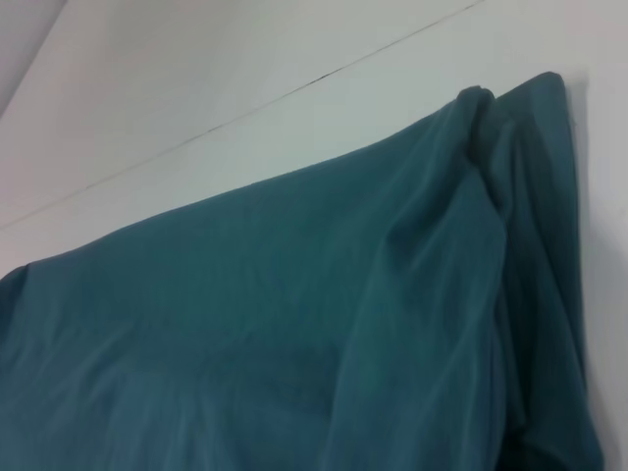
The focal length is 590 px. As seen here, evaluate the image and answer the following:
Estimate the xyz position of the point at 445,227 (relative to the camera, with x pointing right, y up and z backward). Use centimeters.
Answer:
(5.8, 0.5, -27.0)

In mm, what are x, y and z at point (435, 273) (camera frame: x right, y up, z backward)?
(51, -15, -262)

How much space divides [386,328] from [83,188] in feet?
1.429

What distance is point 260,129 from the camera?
1.461ft

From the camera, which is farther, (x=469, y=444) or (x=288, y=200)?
(x=288, y=200)

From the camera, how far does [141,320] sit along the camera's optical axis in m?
0.404

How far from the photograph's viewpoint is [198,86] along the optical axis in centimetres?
55.6

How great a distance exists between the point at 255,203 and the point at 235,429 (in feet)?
0.514

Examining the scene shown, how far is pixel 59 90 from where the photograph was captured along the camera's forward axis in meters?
0.848

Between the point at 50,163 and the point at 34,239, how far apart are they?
13.4cm

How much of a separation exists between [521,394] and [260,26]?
42.8 centimetres

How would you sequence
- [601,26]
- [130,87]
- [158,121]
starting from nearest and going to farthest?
[601,26] → [158,121] → [130,87]

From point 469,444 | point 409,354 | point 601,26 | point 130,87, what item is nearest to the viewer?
point 469,444

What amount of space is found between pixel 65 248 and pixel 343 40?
0.314 meters

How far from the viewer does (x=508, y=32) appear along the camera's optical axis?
1.093ft

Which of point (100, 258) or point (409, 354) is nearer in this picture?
point (409, 354)

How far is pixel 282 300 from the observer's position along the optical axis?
32.6cm

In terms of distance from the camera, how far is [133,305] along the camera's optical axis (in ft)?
1.377

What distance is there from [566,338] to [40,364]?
0.387 meters

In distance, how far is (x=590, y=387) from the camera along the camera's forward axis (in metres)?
0.211

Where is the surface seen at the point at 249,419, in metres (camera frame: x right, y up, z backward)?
(-0.034, -0.088, -0.290)

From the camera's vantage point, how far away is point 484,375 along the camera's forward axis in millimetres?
220

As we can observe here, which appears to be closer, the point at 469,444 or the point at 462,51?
the point at 469,444
